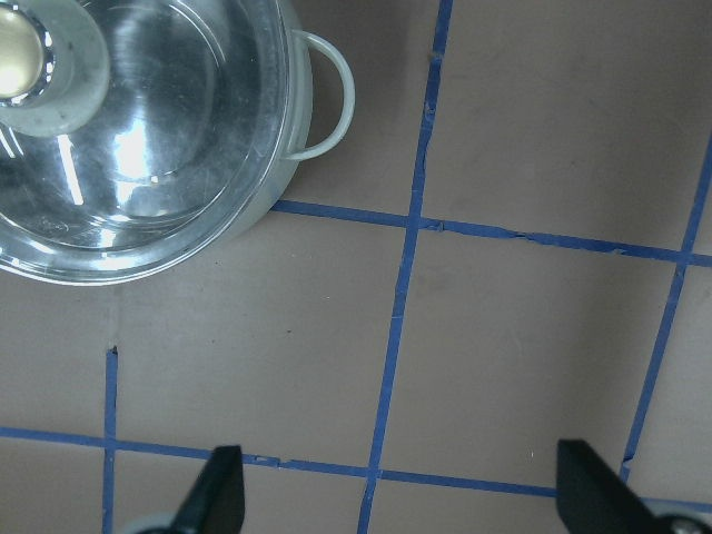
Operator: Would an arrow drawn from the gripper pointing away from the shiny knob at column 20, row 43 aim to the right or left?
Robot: right
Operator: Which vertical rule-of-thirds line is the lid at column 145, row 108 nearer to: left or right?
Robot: left
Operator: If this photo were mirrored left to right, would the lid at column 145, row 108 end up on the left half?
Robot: no
